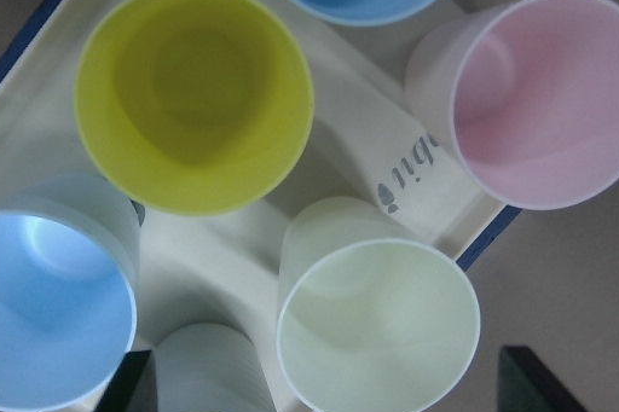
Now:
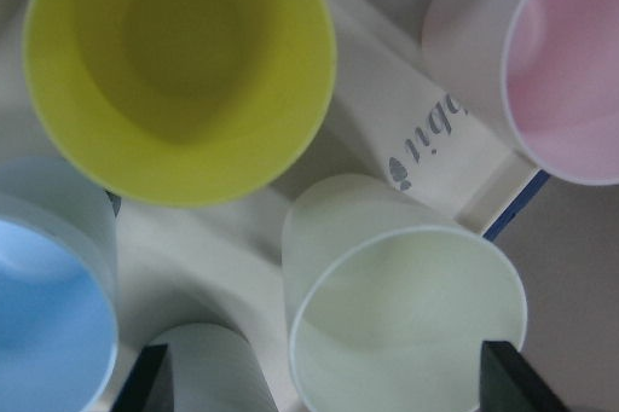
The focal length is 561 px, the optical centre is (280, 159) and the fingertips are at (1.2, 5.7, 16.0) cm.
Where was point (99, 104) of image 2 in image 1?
[130, 132]
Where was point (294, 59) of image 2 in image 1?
[286, 101]
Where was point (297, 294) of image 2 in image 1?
[284, 294]
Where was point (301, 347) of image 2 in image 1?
[291, 342]
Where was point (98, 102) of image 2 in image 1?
[129, 130]
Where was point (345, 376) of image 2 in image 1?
[328, 370]
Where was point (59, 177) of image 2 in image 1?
[96, 189]
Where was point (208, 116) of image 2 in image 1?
[218, 144]
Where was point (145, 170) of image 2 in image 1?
[164, 186]
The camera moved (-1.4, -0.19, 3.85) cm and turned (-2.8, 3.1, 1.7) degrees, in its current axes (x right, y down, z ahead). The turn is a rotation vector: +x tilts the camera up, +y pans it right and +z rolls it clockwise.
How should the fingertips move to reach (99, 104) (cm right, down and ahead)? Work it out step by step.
Same point in image 1: (130, 132)
Lens distortion: small
Corrected for the turn = (130, 132) rotated by (2.8, -3.1, -1.7) degrees = (95, 109)
Disparity in y = 109 − 104 = 5 px, too small to triangulate
Depth by eye ≈ 17.5 cm
Right of the camera = (x − centre x) × depth / focal length = (99 − 280) × 17.5 / 561 = -5.6 cm
Down from the camera = (y − centre y) × depth / focal length = (104 − 159) × 17.5 / 561 = -1.7 cm
Offset = (right, down, depth) − fingertips = (-5.6, -1.7, 17.5) − (1.2, 5.7, 16.0) = (-6.8, -7.4, 1.5) cm
Between the fingers? no
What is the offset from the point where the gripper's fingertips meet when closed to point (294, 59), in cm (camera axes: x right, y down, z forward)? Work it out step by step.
Same point in image 1: (286, 101)
Lens distortion: small
Corrected for the turn = (286, 101) rotated by (2.8, -3.1, -1.7) degrees = (253, 73)
Disparity in x = 253 − 294 = -41 px
Pixels from centre = 253 − 280 = -27 px
Depth = (focal length × move right − pixels from centre × move ahead) / disparity = (561 × (-1.4) − (-27) × 3.85) / (-41) = (-785.4 − (-103.95)) / (-41) = -681.45 / (-41) = 16.6 cm
Right of the camera = (x − centre x) × depth / focal length = (294 − 280) × 16.6 / 561 = 0.4 cm
Down from the camera = (y − centre y) × depth / focal length = (59 − 159) × 16.6 / 561 = -3.0 cm
Offset = (right, down, depth) − fingertips = (0.4, -3.0, 16.6) − (1.2, 5.7, 16.0) = (-0.8, -8.7, 0.6) cm
Between the fingers? no
